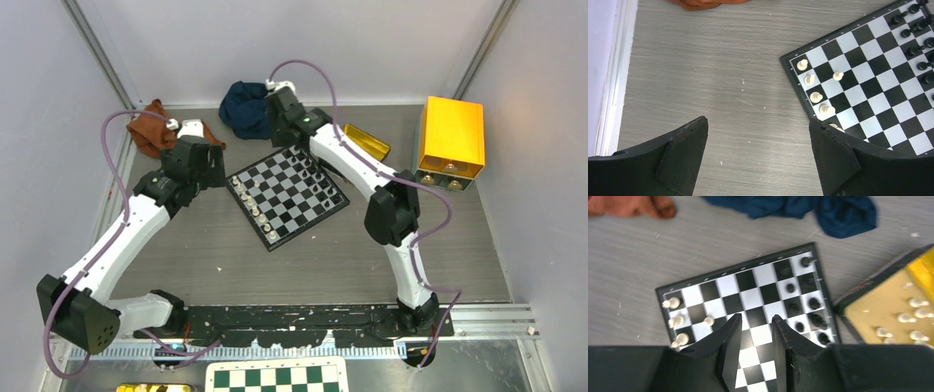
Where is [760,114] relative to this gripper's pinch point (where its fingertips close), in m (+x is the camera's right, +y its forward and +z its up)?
(0.002, 0.197, -0.013)

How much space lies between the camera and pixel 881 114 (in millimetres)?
318

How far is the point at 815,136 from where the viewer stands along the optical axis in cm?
13.0

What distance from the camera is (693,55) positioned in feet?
1.18

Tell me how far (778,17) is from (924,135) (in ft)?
1.14

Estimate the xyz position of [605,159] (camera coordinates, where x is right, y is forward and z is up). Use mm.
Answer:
(-48, 54, -18)

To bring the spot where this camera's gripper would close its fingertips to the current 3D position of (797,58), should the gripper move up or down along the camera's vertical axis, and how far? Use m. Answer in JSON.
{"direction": "up", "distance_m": 0.094}

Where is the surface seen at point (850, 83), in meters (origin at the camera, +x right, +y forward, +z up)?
(0.165, 0.323, 0.029)

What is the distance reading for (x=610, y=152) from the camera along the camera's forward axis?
0.36 m

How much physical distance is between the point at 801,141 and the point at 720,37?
0.859ft

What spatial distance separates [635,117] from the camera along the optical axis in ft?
1.18

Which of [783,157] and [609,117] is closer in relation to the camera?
[783,157]

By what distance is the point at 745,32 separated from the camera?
1.163 feet

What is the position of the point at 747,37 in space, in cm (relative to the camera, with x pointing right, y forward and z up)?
(-2.6, 35.4, 12.4)

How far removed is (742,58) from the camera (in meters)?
0.35

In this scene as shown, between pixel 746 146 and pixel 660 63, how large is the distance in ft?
0.80

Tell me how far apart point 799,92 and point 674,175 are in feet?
0.88

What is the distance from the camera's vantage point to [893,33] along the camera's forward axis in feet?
1.06

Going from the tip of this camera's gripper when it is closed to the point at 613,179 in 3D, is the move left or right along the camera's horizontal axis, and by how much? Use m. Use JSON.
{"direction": "left", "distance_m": 0.044}

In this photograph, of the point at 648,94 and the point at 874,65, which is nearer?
the point at 874,65

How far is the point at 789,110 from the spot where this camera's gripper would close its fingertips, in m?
0.20

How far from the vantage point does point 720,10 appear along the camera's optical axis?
35.9cm

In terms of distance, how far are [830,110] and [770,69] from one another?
13.4cm

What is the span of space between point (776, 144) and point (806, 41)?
0.21 m

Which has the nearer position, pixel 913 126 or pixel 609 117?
pixel 913 126
